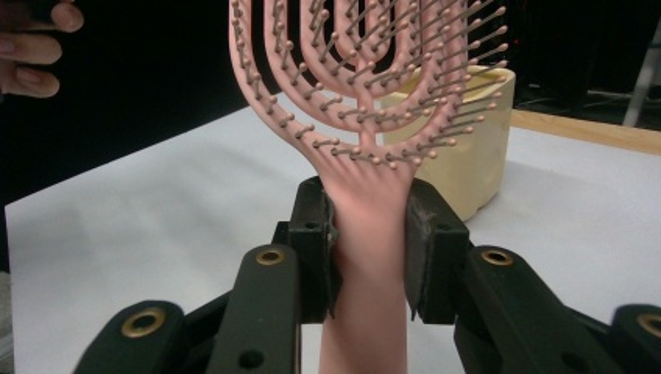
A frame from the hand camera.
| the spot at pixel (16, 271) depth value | 0.323 m. |
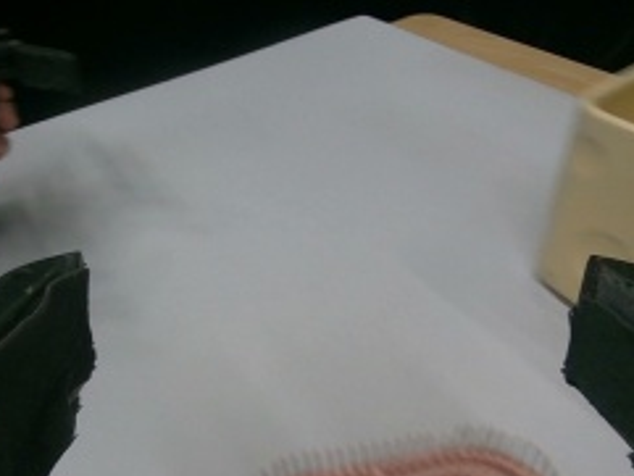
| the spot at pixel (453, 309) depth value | 0.319 m. |
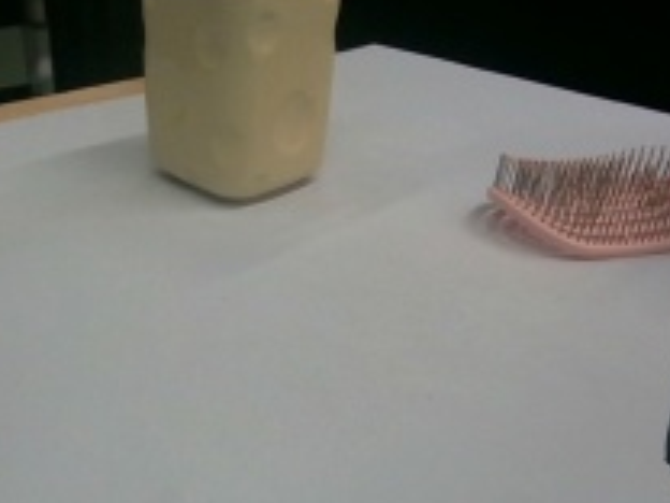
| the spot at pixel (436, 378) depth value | 0.261 m. |
